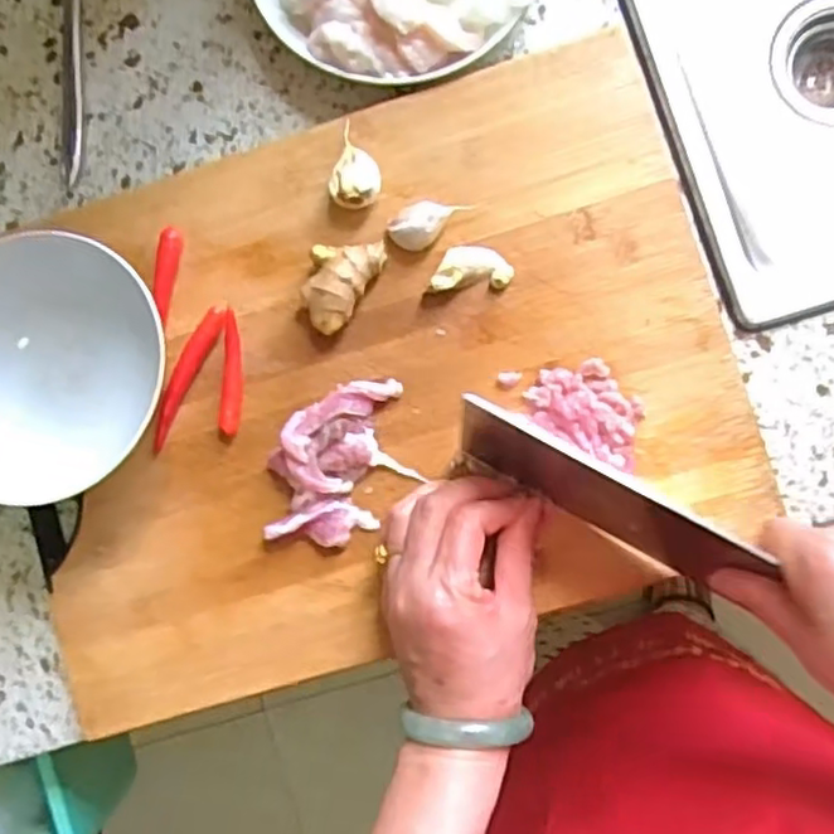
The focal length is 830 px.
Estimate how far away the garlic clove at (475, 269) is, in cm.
44.2
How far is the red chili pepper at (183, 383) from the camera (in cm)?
45.9
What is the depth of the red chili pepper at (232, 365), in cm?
45.7
